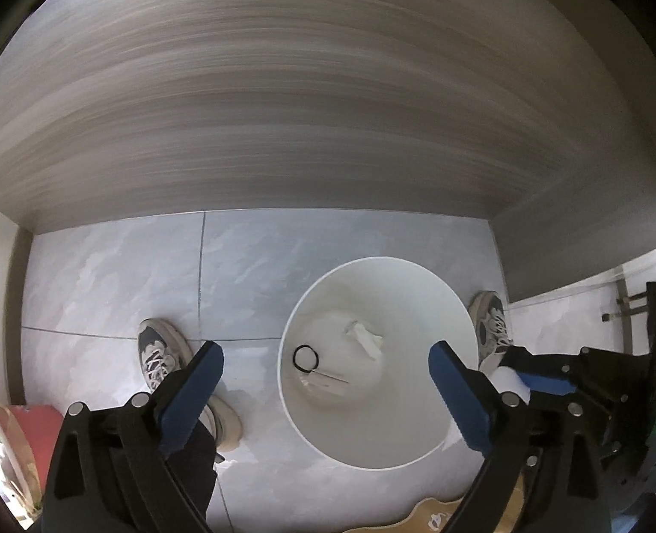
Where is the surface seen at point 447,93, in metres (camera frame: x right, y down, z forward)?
(0.166, -0.242, 0.281)

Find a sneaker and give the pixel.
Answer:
(160, 353)

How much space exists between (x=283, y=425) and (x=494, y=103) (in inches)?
26.70

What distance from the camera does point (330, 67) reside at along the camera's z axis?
250 mm

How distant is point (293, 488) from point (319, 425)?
0.862ft

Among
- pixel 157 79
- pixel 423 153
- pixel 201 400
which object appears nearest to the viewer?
pixel 201 400

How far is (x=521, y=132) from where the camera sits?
33.3 cm

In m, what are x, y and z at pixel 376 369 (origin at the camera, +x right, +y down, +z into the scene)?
(0.098, 0.204, 0.493)

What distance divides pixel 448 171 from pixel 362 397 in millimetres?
481

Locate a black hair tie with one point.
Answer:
(306, 358)

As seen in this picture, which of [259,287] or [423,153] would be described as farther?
[259,287]

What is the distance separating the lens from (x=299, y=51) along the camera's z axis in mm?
223

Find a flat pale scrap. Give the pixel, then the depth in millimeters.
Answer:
(325, 381), 469 millimeters

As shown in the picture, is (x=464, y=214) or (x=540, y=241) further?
(x=464, y=214)

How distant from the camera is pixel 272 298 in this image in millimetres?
523

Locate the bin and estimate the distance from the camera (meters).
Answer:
(417, 281), 0.316 meters

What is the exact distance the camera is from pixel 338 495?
1.339 feet

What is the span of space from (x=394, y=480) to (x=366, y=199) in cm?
64.8

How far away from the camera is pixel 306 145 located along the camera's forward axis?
1.282 feet

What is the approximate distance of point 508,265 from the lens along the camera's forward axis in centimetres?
63.4

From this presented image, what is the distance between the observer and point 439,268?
24.20 inches

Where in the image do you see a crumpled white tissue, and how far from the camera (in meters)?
(365, 334), 0.493 meters
